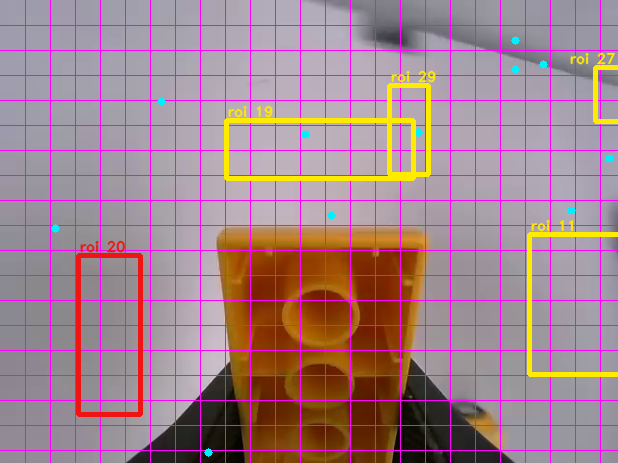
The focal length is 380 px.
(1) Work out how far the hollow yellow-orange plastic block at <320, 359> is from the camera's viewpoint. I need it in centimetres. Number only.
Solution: 7.2
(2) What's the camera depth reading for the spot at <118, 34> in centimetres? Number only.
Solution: 25.3
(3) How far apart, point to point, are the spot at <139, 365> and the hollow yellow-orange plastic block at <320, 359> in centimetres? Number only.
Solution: 20.4
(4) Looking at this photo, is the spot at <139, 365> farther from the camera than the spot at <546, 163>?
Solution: No.
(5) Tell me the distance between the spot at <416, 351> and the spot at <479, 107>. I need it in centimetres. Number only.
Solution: 26.8
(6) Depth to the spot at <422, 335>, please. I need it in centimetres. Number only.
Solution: 33.2
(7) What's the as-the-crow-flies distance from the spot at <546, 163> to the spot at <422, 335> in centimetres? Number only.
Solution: 27.5
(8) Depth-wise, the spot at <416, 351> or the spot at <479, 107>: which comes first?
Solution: spot at <416, 351>
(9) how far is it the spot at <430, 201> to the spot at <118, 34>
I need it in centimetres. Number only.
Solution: 28.3
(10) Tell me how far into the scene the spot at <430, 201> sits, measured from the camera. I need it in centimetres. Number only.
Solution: 35.7
